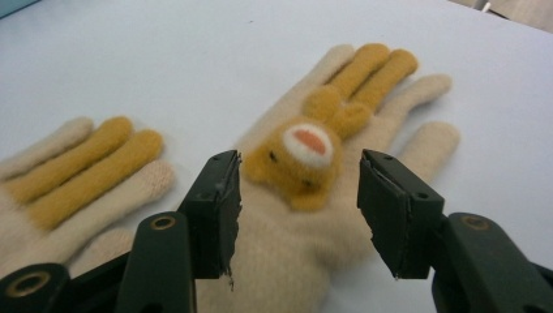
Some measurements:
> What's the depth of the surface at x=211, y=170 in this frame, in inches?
About 3.4 in
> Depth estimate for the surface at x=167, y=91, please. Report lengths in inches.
About 7.4 in
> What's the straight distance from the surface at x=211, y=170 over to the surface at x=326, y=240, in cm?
About 5.6 cm
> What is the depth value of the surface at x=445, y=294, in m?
About 0.064 m
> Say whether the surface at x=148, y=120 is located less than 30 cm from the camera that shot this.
Yep
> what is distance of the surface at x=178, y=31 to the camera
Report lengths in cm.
About 22.3 cm
